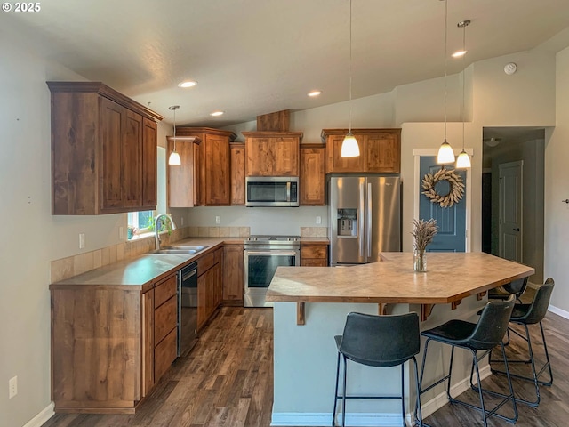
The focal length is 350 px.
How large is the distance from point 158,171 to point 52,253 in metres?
2.30

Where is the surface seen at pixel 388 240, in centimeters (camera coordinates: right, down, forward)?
(137, 36, 463)

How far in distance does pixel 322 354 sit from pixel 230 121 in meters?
3.89

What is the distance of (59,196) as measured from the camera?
242 cm

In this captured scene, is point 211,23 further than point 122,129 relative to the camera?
No

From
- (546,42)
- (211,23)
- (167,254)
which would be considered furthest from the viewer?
(546,42)

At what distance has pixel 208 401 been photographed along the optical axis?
2609 millimetres

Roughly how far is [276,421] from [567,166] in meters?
4.74

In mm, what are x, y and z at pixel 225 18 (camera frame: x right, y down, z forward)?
(-380, -1255, 2270)

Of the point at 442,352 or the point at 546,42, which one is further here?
the point at 546,42

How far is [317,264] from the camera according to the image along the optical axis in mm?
4855

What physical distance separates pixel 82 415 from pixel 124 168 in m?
1.77

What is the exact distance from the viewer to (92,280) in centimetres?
252

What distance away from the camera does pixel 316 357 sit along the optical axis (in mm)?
2324

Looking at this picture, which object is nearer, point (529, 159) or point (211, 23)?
point (211, 23)

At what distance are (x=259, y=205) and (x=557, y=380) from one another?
145 inches

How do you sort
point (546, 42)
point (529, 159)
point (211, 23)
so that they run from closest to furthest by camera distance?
point (211, 23) < point (546, 42) < point (529, 159)

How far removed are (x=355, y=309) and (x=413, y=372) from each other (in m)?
0.56

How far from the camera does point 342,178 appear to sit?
15.3ft

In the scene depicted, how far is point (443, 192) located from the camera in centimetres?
468

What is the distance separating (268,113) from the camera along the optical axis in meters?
5.18

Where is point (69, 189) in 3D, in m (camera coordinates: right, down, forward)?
(-1.47, -0.17, 2.41)

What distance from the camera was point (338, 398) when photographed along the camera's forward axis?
7.61 ft
